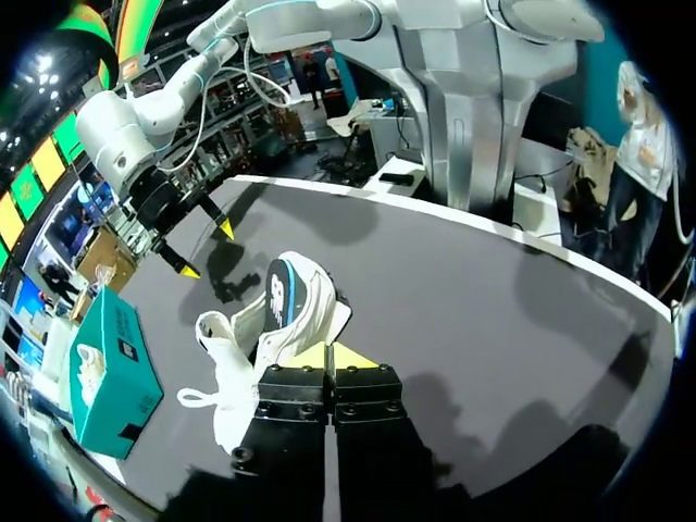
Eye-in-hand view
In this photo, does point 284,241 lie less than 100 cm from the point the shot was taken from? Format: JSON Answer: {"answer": true}
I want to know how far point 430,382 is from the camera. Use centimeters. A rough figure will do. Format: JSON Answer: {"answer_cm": 24}
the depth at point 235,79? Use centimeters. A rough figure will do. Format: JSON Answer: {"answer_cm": 167}
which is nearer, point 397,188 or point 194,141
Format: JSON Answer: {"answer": "point 397,188"}
